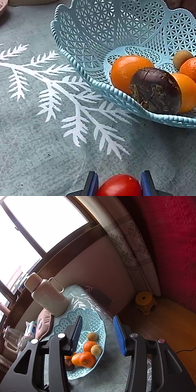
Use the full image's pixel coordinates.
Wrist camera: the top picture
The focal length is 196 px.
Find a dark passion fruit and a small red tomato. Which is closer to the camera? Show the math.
Dark passion fruit: at (155, 91), depth ≈ 12.6 cm
Small red tomato: at (119, 195), depth ≈ 10.5 cm
Compare the depths: 10.5 < 12.6
Answer: small red tomato
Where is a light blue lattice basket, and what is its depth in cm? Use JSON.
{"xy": [108, 22], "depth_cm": 22.0}
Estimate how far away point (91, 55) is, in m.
0.19
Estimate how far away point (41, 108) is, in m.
0.15
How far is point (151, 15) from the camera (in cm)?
23.8
